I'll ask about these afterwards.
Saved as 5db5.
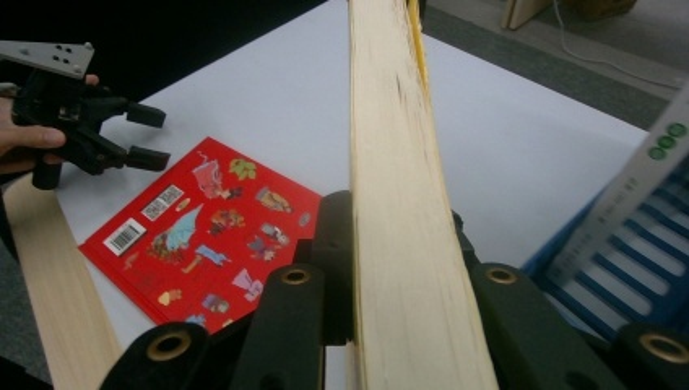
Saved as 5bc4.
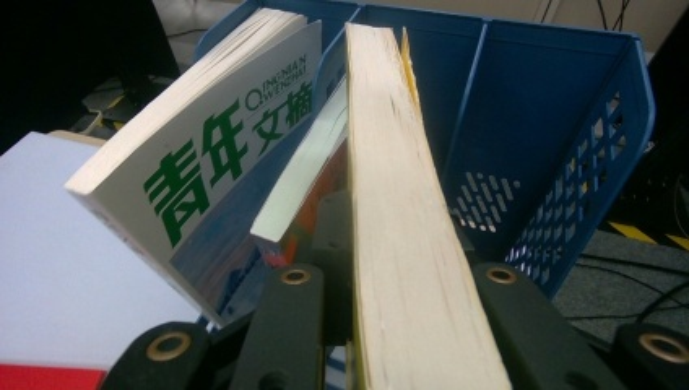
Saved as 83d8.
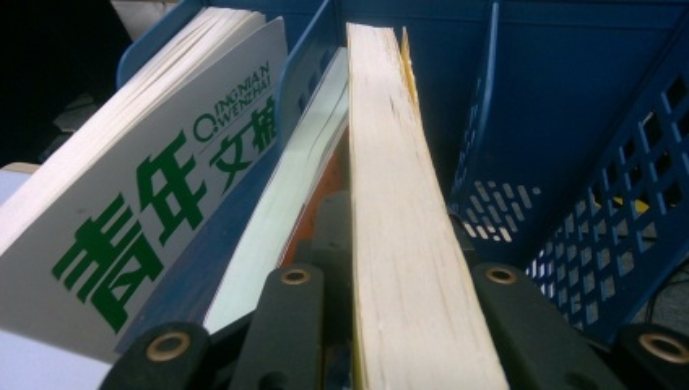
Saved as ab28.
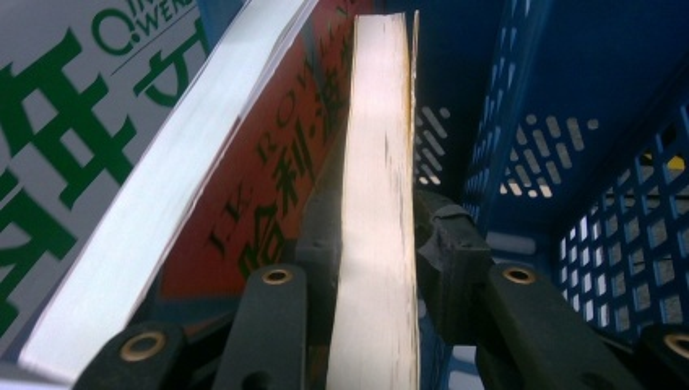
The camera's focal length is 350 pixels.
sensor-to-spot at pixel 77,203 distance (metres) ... 0.13
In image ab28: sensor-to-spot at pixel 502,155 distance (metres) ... 0.11
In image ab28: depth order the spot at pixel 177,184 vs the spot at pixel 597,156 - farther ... spot at pixel 597,156
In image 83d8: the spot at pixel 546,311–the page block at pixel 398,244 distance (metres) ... 0.03
